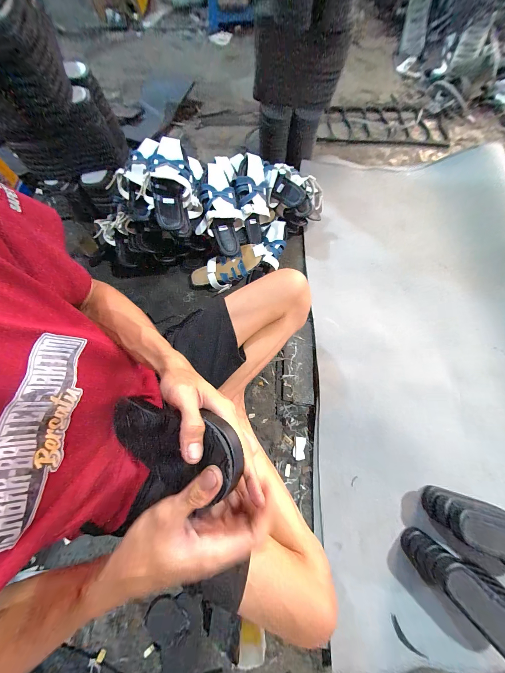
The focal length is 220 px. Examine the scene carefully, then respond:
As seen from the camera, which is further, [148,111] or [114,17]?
[114,17]

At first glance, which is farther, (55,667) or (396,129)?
(396,129)

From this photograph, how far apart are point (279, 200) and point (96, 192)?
55.0cm

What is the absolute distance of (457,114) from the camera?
2.954 ft

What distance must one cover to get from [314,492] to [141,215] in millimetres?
826

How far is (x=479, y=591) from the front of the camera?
41.9 centimetres

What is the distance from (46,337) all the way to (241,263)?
504mm

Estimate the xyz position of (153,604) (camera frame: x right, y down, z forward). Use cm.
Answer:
(-22.2, 59.9, 50.3)

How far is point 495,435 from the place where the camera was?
60.6cm

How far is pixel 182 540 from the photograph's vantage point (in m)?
0.20

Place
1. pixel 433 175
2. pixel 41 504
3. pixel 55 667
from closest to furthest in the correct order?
pixel 41 504
pixel 55 667
pixel 433 175

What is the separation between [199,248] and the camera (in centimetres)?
68.2

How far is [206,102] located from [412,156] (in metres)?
1.01

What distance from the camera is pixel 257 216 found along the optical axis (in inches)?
26.25

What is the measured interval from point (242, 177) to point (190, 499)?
703mm

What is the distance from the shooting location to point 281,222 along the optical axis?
0.71 m

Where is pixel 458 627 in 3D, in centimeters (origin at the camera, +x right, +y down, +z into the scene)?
(45.0, 63.5, 49.1)

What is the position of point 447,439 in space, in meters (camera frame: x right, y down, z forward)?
(0.523, 0.275, 0.603)

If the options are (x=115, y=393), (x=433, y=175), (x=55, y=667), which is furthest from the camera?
(x=433, y=175)

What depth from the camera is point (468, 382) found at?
64.3 centimetres

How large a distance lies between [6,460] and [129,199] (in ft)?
1.94

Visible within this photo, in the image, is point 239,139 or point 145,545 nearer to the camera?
point 145,545

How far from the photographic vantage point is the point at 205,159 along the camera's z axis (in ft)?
2.87
